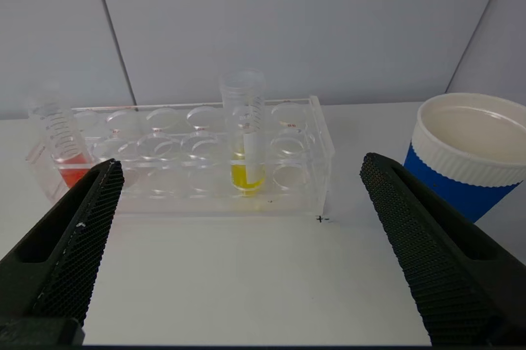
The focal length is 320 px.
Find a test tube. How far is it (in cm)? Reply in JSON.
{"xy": [242, 84], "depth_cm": 20.8}
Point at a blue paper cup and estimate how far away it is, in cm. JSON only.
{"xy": [476, 161], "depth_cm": 18.6}
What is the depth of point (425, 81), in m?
0.384
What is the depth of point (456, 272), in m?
0.074
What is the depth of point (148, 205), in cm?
29.2
